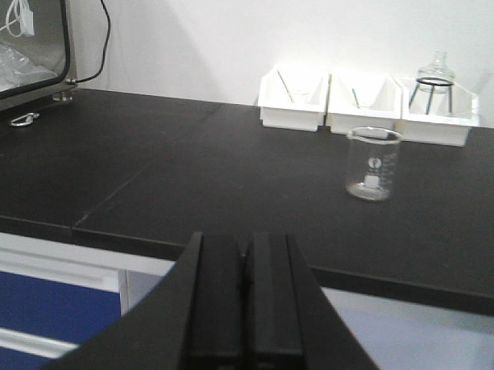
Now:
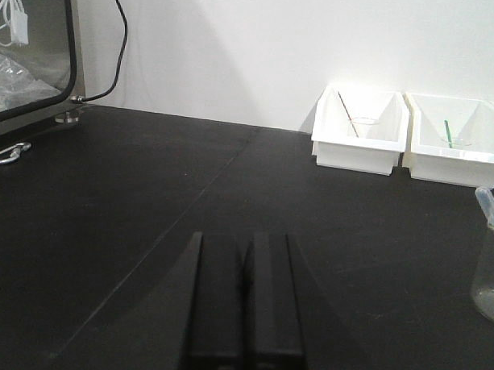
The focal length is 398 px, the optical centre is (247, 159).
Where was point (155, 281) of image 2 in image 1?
[146, 183]
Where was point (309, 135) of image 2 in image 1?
[258, 107]
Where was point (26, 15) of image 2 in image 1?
[32, 13]
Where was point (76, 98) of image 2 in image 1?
[71, 80]
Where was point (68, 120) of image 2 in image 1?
[64, 99]
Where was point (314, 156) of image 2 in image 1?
[261, 120]
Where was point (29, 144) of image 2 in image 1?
[38, 114]
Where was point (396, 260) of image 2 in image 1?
[305, 173]
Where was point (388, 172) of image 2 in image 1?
[315, 129]
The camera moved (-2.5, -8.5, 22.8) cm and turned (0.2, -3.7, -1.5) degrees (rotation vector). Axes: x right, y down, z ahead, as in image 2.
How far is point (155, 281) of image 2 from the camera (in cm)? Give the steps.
Match in image 1: (146, 183)
Lens distortion: small
Corrected for the turn = (146, 183) rotated by (-0.2, 3.7, 1.5) degrees = (172, 182)
Shift in y = 182 - 281 = -99 px
Pixels from centre = 182 - 159 = 23 px
Depth = (focal length * move down - pixels from centre * move ahead) / shift = (398 * (-8.5) - 23 * 22.8) / (-99) = (-3383 - 524.4) / (-99) = -3907.4 / (-99) = 39.5 cm
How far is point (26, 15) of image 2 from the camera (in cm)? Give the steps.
Match in image 1: (32, 13)
Lens distortion: small
Corrected for the turn = (32, 13) rotated by (-0.2, 3.7, 1.5) degrees = (68, 14)
Shift in x = 68 - 26 = 42 px
Pixels from centre = 68 - 247 = -179 px
Depth = (focal length * move right - pixels from centre * move ahead) / shift = (398 * (-2.5) - (-179) * 22.8) / 42 = (-995 - (-4081.2)) / 42 = 3086.2 / 42 = 73.5 cm
